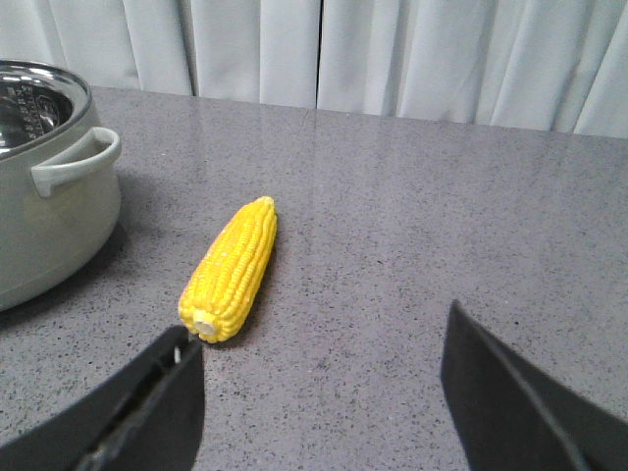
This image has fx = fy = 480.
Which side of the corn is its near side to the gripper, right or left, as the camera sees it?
right
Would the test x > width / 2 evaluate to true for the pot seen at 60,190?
no
